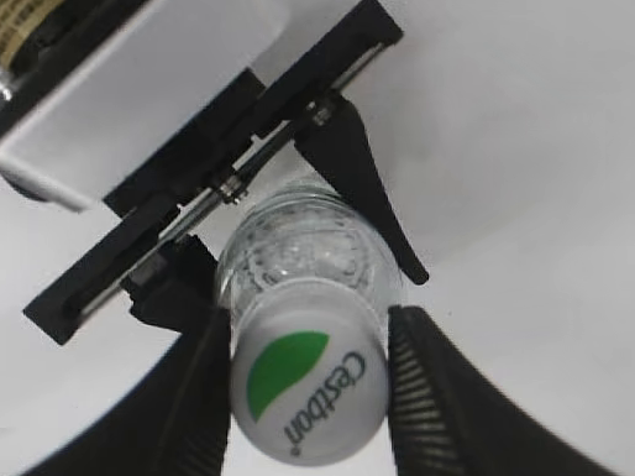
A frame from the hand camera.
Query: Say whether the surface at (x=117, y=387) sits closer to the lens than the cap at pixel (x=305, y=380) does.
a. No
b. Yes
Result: a
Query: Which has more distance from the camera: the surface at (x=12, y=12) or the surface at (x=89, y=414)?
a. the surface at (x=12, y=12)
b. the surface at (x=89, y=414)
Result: b
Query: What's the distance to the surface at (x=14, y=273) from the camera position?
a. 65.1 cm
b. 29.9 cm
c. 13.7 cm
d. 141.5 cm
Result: b
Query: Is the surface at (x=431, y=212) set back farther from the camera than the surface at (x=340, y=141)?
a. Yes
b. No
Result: a
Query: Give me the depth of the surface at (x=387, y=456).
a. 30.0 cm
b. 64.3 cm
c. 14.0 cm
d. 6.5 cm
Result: a
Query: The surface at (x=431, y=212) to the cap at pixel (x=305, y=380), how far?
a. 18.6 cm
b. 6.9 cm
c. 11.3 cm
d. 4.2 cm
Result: a
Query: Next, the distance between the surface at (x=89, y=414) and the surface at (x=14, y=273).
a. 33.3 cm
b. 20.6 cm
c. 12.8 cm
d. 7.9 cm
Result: d
